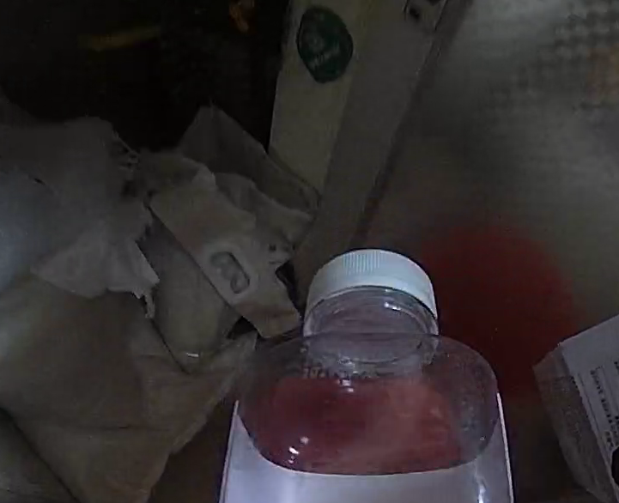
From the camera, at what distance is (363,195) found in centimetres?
39.8

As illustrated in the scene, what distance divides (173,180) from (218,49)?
0.376 feet

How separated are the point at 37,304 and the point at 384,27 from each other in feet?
0.892

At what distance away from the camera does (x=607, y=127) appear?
0.216m

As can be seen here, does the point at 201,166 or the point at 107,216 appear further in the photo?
the point at 201,166

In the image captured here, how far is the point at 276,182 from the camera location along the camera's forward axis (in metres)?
0.469

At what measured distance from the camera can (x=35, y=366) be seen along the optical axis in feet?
1.172

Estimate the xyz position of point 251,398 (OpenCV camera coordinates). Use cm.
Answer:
(-1.3, 3.3, 11.5)

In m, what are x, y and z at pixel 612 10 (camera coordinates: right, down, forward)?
(0.119, -0.110, 0.178)

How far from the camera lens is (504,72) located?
0.799 feet

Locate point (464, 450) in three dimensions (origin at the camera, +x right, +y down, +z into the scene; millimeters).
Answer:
(31, 39, 95)

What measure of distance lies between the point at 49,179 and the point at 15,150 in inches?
1.22

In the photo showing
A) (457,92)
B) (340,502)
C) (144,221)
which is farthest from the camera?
(144,221)

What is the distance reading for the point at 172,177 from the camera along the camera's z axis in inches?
16.93

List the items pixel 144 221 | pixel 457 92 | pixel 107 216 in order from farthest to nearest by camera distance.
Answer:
pixel 144 221, pixel 107 216, pixel 457 92

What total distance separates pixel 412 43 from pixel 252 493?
0.811 ft

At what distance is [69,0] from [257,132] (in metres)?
0.203

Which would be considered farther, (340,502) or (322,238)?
(322,238)

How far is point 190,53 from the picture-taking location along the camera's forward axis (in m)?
0.399

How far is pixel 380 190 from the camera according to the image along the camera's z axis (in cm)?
37.8

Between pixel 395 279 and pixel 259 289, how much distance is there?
1.357 ft

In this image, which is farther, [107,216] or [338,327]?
[107,216]

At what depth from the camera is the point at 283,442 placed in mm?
101
